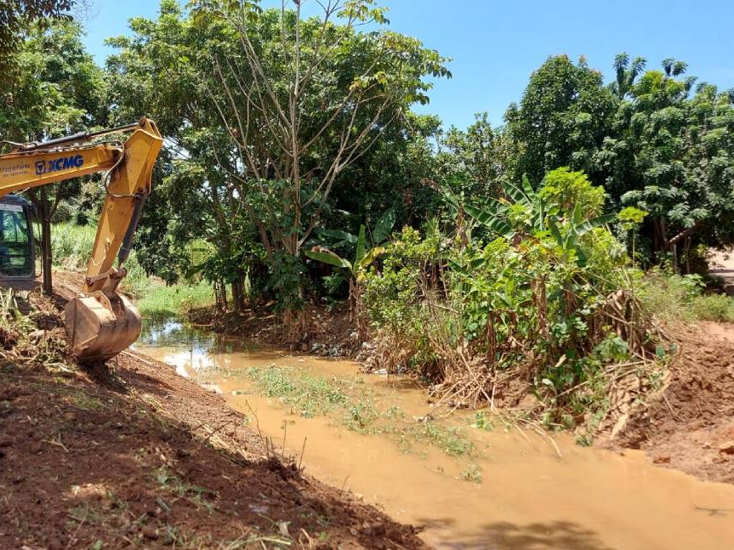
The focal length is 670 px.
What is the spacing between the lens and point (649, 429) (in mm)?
7808

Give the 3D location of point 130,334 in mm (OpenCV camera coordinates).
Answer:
(-2701, 680, 7518)

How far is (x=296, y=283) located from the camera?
1444 cm

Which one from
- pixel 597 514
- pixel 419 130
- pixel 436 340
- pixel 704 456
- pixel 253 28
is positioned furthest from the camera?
pixel 419 130

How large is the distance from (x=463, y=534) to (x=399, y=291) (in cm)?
615

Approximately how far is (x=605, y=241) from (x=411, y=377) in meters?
3.88

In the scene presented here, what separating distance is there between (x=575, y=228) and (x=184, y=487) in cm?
628

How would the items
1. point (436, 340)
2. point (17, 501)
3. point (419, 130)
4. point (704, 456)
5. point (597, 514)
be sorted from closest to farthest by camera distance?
point (17, 501), point (597, 514), point (704, 456), point (436, 340), point (419, 130)

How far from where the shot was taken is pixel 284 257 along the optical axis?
14.6 meters

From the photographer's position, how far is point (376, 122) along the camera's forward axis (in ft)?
51.4

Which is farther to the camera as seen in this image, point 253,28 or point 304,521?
point 253,28

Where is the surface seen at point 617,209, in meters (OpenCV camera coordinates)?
(5.79, -1.52, 16.05)

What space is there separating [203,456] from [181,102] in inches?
467

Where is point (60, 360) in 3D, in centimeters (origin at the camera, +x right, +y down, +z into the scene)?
(-348, 97, 743)

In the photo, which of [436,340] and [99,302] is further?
[436,340]

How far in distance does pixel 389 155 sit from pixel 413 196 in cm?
116

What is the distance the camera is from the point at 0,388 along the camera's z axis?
5.95 metres

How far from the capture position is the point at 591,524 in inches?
227

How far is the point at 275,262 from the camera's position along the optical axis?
48.0 ft

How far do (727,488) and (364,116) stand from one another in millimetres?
11309

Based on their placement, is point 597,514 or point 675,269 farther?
point 675,269

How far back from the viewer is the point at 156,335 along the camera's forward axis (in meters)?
16.5

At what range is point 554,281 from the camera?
8.62 meters
